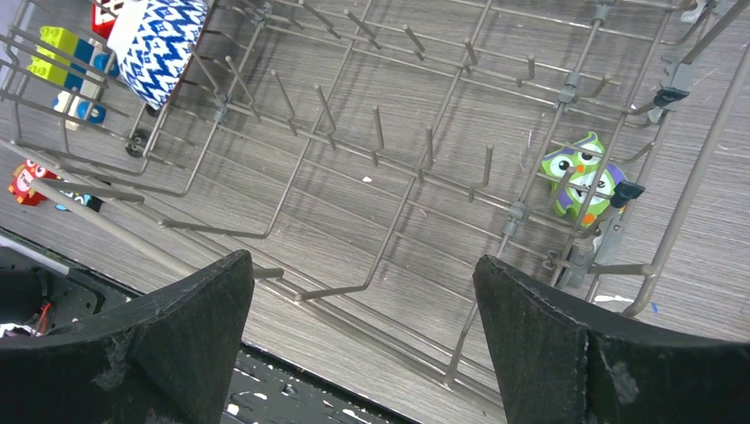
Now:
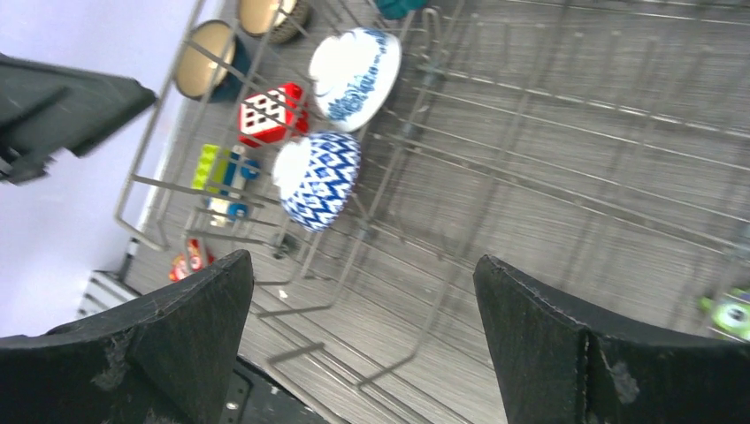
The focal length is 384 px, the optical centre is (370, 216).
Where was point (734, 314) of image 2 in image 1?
[561, 164]
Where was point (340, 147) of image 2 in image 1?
[182, 4]
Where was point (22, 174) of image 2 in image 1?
out of view
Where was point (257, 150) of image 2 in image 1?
hidden
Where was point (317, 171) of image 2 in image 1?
[151, 24]
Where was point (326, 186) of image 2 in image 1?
[163, 42]
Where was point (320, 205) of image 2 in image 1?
[158, 65]
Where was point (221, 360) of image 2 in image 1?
on the gripper
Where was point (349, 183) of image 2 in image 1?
[192, 42]
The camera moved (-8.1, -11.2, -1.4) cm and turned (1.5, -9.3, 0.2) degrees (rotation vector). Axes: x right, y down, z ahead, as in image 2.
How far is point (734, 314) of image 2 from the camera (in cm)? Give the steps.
Same point in image 1: (561, 164)
Lens distortion: small
Without the rotation = (561, 164) rotated by (-1.5, 9.3, -0.2) degrees = (645, 169)
Shift in y = 169 - 314 = -145 px
Pixels from centre = 169 - 216 = -47 px
Depth = (focal length * move down - pixels from centre * move ahead) / shift = (384 * (-11.2) - (-47) * (-1.4)) / (-145) = (-4300.8 - 65.8) / (-145) = -4366.6 / (-145) = 30.1 cm
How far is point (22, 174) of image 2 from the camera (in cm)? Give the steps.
Same point in image 1: out of view, so can't triangulate
Depth ≈ 20.9 cm
